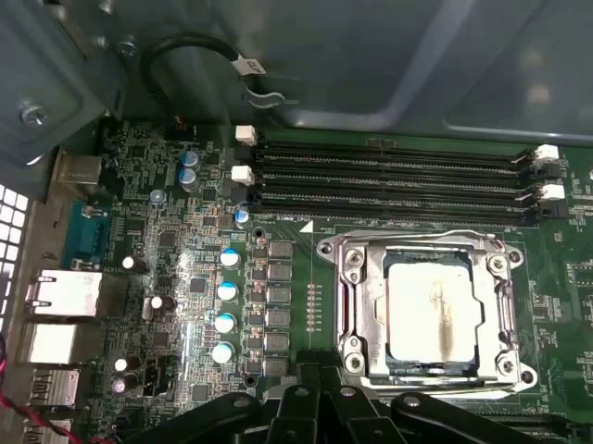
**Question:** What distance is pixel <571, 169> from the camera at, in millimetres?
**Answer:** 198 millimetres.

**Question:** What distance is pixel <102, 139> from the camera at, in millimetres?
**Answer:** 185 millimetres.

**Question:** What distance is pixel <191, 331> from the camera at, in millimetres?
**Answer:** 166 millimetres.

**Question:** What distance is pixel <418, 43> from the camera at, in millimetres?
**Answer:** 138 millimetres.

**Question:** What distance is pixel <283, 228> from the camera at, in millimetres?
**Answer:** 180 millimetres.

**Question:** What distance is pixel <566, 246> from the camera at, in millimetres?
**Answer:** 187 millimetres.

